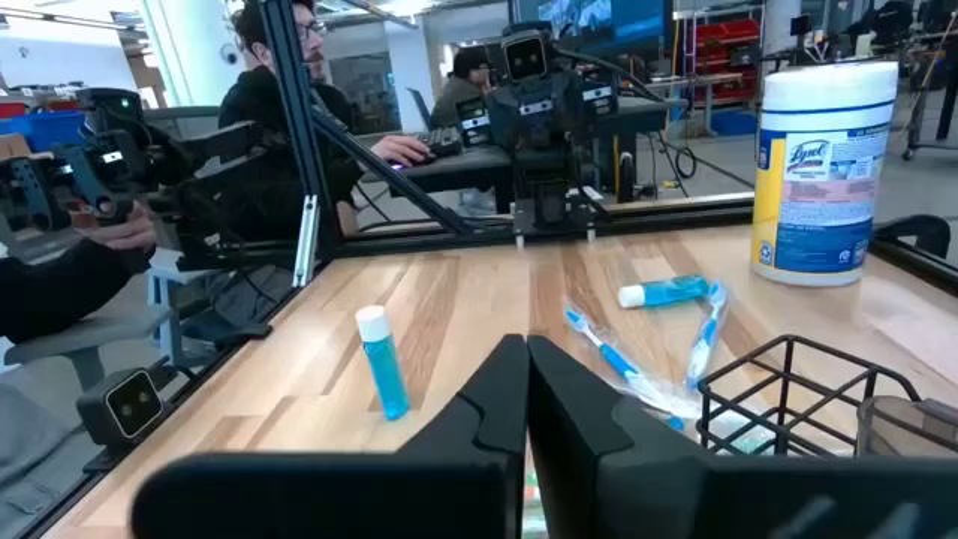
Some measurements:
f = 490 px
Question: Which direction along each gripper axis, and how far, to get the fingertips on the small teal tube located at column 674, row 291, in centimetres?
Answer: 19.4 centimetres right, 14.4 centimetres down, 37.8 centimetres forward.

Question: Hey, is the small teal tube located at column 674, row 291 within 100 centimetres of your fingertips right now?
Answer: Yep.

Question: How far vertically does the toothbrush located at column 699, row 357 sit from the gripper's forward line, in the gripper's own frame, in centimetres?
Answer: 15.9 centimetres down.

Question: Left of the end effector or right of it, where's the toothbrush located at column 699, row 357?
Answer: Right.

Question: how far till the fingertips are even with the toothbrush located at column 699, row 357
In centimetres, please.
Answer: ~26.8 centimetres.

